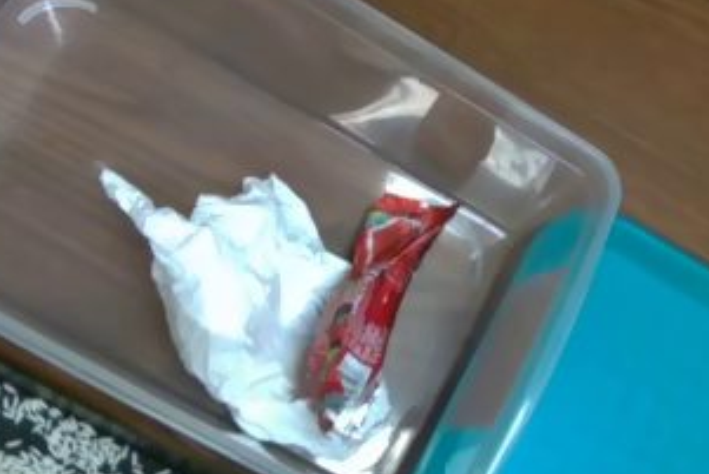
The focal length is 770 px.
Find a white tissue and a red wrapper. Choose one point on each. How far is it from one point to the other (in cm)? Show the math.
White tissue: pixel (248, 274), depth: about 34.6 cm
Red wrapper: pixel (406, 222), depth: about 39.2 cm
Difference in the image plane: about 7.8 cm
Depth difference = 39.2 - 34.6 = 4.6 cm
Total distance = sqrt(difference in the image plane^2 + depth difference^2) = sqrt(7.8^2 + 4.6^2) = 9.1 cm
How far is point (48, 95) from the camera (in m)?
0.382
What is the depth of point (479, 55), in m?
0.438
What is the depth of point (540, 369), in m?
0.310
